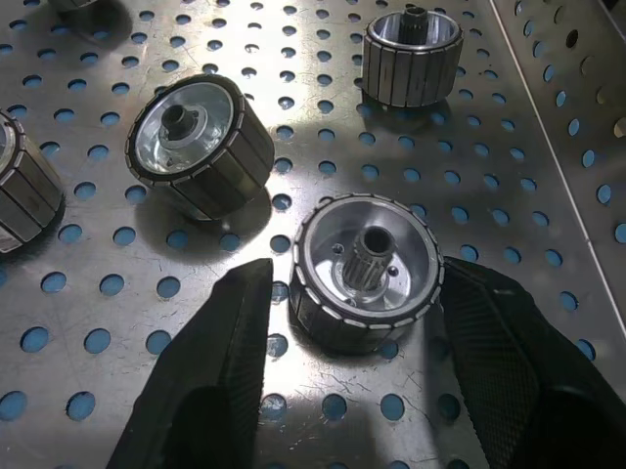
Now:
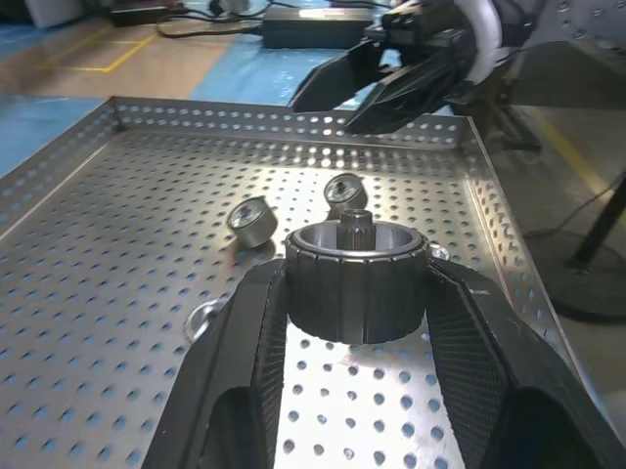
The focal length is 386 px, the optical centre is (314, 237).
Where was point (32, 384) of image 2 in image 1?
out of view
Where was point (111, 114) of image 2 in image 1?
out of view
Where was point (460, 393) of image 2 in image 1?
on the gripper
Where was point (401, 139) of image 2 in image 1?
out of view
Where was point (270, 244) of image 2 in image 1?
[115, 18]
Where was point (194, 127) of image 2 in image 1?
out of view
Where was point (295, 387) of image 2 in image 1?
[156, 282]
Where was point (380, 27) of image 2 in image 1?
out of view
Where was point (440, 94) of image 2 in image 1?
out of view
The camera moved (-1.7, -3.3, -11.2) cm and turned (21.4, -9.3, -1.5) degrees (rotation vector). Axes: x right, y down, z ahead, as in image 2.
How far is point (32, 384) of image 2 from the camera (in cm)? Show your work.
In image 1: out of view, so can't triangulate
Estimated depth ≈ 21.2 cm
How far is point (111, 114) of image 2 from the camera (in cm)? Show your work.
In image 1: out of view, so can't triangulate
Estimated depth ≈ 42.6 cm
